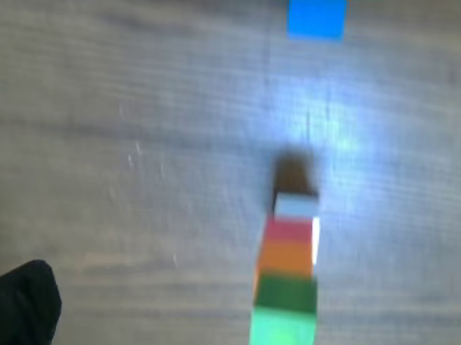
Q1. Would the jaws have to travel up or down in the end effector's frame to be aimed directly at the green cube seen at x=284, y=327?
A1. Move the gripper down.

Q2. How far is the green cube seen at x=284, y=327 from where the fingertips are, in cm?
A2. 9.4 cm, roughly.

